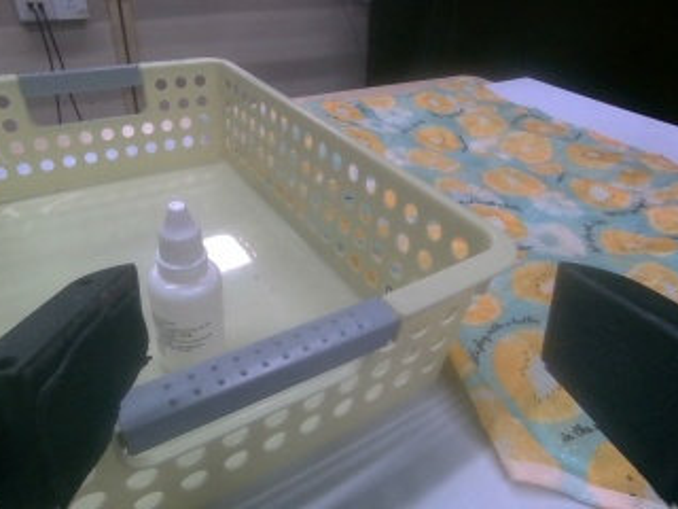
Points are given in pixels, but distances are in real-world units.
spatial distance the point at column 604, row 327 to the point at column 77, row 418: 88mm
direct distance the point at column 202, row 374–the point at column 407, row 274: 132mm
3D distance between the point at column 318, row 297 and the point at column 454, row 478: 114mm
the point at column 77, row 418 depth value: 64mm
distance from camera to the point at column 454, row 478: 196mm
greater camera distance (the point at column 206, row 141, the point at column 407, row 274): The point at column 206, row 141
